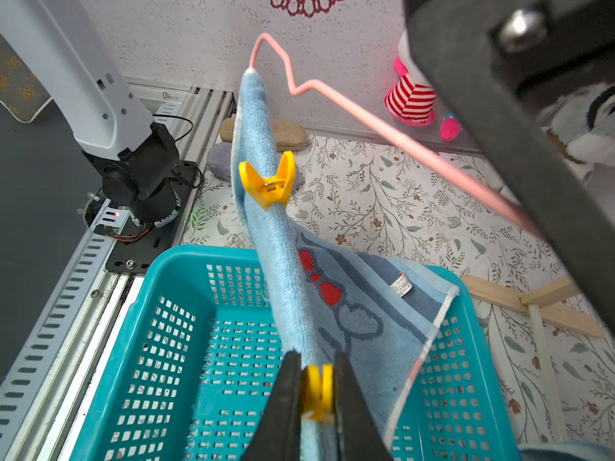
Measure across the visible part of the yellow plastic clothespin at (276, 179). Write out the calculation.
Actual size ~ 2.6 cm
Edge pixels: (244, 188), (296, 175)
Size in the image = sqrt((296 - 244)**2 + (188 - 175)**2) = 54 px
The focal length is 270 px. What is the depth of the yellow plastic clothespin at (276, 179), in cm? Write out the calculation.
Depth = focal length * actual size / size in the image = 270 * 2.6 / 54 = 13.0 cm
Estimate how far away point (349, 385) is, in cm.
7.6
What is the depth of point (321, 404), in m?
0.082
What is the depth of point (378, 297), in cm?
34.1
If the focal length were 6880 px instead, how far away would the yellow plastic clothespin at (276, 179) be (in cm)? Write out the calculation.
Depth = focal length * actual size / size in the image = 6880 * 2.6 / 54 = 331.3 cm
